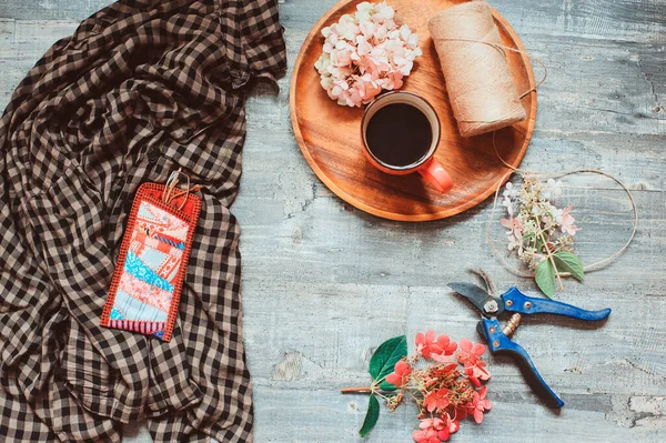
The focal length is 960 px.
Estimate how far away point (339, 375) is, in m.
1.120
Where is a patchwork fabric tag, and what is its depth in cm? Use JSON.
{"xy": [152, 261], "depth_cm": 109.2}
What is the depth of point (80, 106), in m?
1.110
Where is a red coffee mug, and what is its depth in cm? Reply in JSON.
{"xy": [427, 159], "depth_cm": 104.8}
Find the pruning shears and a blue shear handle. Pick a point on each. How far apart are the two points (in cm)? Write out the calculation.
Pruning shears: at (512, 324), depth: about 110.8 cm
Blue shear handle: at (547, 306), depth: about 111.0 cm
Difference in the image plane: about 4.6 cm
Depth difference = 111.0 - 110.8 = 0.2 cm
Distance = sqrt(difference in the image plane^2 + depth difference^2) = sqrt(4.6^2 + 0.2^2) = 4.6 cm
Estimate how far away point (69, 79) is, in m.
1.111
